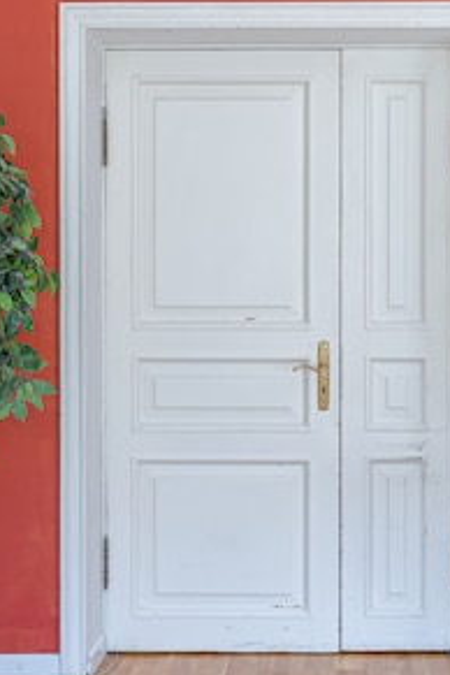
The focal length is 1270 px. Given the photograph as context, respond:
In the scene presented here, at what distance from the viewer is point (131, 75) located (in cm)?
447

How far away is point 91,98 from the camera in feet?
14.2

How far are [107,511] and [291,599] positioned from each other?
2.38 ft

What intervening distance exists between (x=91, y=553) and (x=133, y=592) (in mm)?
275

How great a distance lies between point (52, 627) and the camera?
4.40 metres

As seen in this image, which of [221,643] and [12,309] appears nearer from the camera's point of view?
[12,309]

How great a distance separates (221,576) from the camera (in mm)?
4618

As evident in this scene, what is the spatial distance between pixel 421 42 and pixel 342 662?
2.18 metres

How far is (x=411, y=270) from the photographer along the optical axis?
4480 mm

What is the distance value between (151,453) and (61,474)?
39cm

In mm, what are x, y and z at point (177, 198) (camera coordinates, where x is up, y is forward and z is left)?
(495, 4509, 169)

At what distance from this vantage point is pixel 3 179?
3.79m

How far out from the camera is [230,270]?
14.8 ft

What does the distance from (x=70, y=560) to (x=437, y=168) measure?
1839mm

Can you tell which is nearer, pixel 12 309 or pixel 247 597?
pixel 12 309

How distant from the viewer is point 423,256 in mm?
4469

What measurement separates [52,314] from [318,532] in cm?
123

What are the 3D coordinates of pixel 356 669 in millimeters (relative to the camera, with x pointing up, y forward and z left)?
(-1132, 4428, -452)

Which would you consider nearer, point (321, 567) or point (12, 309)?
point (12, 309)

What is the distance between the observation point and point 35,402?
3.83 m

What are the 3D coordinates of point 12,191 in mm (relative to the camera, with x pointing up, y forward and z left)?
(441, 3842, 636)
